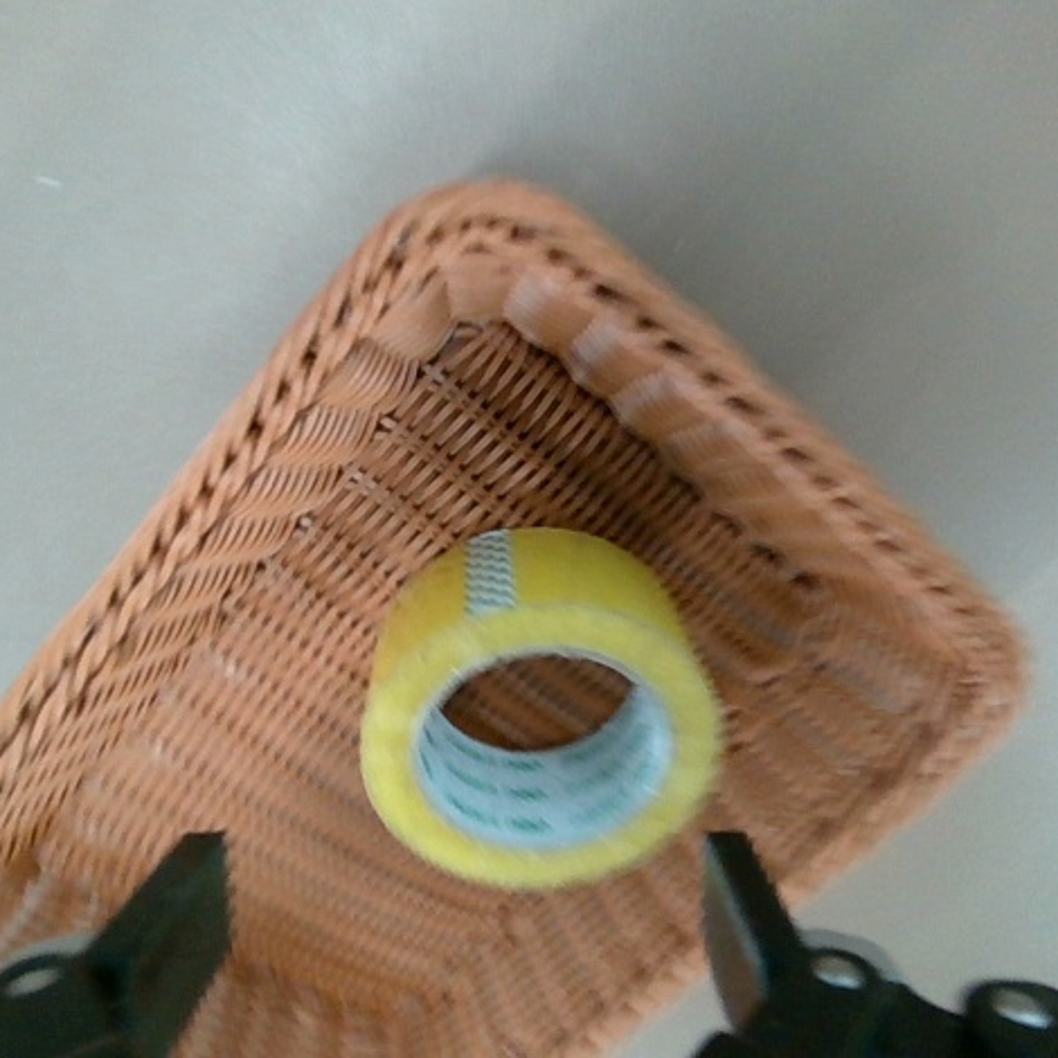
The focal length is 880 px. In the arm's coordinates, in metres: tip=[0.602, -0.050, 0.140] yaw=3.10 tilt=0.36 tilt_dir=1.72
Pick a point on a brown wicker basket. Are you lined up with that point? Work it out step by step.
Brown wicker basket: at (248, 629)
Where the gripper would land: (460, 596)
Gap right in the image ≈ -0.074 m
Gap up in the image ≈ -0.031 m
Image right, in the arm's axes = (cos(yaw), sin(yaw)) = (cos(3.10), sin(3.10)) = (-0.999, 0.042)
Image up, in the arm's axes = (-sin(yaw), cos(yaw)) = (-0.042, -0.999)
Move = gap right * image right + gap up * image up = -0.074 * (-0.999, 0.042) + (-0.031) * (-0.042, -0.999) = (0.075, 0.028) m
New position = tip + move = (0.602, -0.050) + (0.075, 0.028) = (0.677, -0.022) m
Distance to move = sqrt(0.075^2 + 0.028^2) = 0.080 m
Lined up (within 0.02 m)? 0.080 >= 0.02, so no
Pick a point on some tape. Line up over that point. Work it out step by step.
Tape: at (543, 712)
Where the gripper would land: (460, 596)
Gap right in the image ≈ 0.027 m
Gap up in the image ≈ -0.077 m
Image right, in the arm's axes = (cos(yaw), sin(yaw)) = (cos(3.10), sin(3.10)) = (-0.999, 0.042)
Image up, in the arm's axes = (-sin(yaw), cos(yaw)) = (-0.042, -0.999)
Move = gap right * image right + gap up * image up = 0.027 * (-0.999, 0.042) + (-0.077) * (-0.042, -0.999) = (-0.024, 0.078) m
New position = tip + move = (0.602, -0.050) + (-0.024, 0.078) = (0.578, 0.028) m
Distance to move = sqrt((-0.024)^2 + 0.078^2) = 0.082 m
Already lined up (within 0.02 m)? 0.082 >= 0.02, so no
